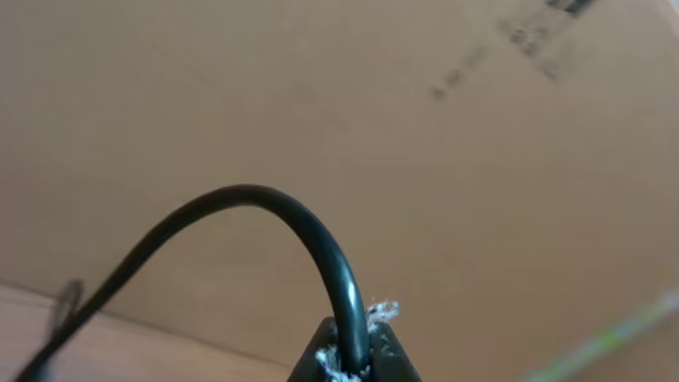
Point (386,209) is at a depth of 0.648 meters.
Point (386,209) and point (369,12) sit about 0.265 meters from each other.
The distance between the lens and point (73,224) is 0.593 meters.
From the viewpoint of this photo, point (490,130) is 0.588 meters away.
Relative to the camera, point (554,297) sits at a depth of 0.823 meters.
